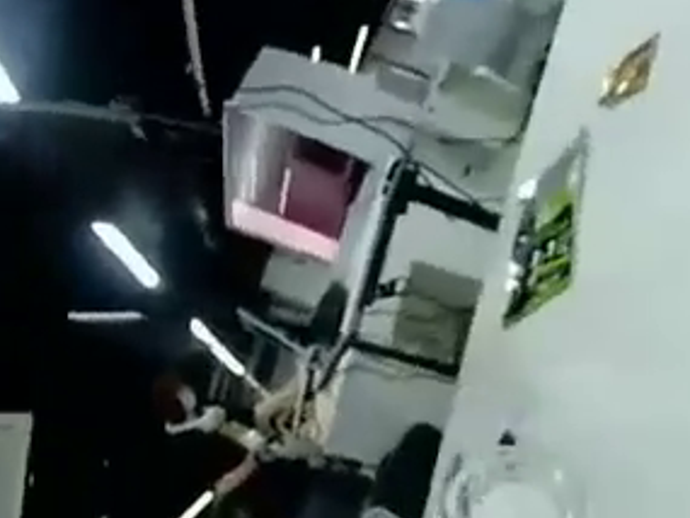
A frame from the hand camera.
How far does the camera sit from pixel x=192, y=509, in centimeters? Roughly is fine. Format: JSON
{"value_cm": 436}

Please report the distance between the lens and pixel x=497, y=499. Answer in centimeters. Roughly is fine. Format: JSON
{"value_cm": 7}

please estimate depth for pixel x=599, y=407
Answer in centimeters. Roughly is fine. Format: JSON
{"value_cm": 23}

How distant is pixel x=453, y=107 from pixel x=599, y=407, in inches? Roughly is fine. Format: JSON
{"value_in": 130}

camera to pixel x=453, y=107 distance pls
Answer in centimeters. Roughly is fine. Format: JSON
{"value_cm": 330}

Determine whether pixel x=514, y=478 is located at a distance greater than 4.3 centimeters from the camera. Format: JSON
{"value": true}

